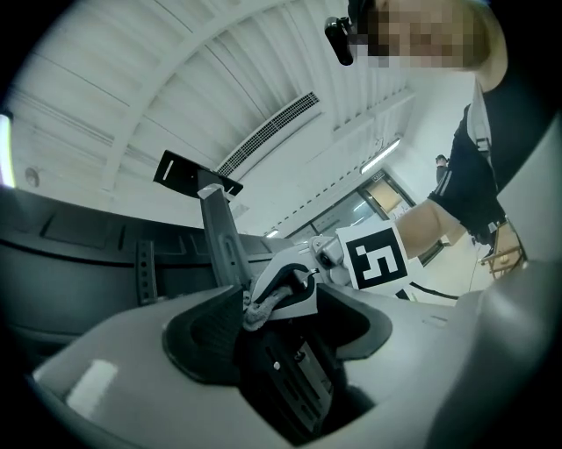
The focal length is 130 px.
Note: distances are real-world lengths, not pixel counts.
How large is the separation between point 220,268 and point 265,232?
11.954 feet

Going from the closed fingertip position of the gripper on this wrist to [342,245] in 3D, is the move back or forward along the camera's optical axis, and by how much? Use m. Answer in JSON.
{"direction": "forward", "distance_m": 0.024}

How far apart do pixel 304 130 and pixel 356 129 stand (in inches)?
42.53

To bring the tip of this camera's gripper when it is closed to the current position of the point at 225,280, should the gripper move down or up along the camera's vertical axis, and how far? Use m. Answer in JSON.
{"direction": "down", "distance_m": 0.032}

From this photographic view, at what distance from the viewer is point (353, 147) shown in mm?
2275

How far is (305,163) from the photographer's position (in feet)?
5.487

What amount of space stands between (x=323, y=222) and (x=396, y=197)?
6.931ft

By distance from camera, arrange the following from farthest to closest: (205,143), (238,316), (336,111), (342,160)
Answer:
(342,160)
(336,111)
(205,143)
(238,316)

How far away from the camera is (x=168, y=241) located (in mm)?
237

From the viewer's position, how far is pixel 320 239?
6.42 inches

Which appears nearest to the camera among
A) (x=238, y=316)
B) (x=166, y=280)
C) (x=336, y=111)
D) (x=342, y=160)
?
(x=238, y=316)

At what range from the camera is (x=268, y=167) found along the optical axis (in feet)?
4.760

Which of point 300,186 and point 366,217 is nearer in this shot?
point 300,186

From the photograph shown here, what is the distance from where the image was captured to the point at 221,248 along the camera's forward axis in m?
0.212

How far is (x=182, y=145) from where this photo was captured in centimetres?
100.7

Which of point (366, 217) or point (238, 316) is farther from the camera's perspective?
point (366, 217)

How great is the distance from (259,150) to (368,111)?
6.513 ft

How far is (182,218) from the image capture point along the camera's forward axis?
1750 millimetres

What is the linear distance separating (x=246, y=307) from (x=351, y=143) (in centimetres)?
290.9

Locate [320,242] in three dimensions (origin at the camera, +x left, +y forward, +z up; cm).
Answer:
(-5.1, 16.1, -2.6)

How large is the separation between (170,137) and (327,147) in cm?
188.1

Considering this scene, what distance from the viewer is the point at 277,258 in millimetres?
176

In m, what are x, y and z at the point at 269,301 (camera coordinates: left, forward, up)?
(0.014, 0.150, -0.099)

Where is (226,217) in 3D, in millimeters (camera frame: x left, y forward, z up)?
(115, 270, 8)

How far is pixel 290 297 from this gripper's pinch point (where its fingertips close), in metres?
0.068

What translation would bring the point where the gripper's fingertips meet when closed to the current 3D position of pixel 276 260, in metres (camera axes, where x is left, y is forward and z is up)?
(0.014, 0.065, 0.001)

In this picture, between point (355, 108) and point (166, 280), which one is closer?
point (166, 280)
